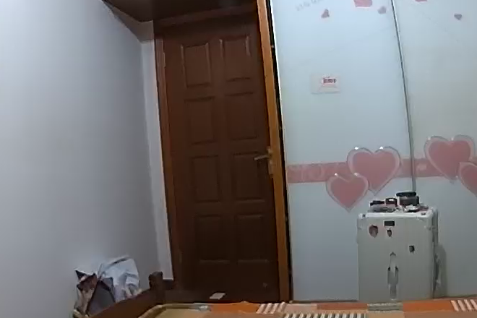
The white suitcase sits 189 centimeters from the camera.
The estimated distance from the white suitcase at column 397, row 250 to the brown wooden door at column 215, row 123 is 165 centimeters.
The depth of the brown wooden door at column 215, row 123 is 308 centimeters.
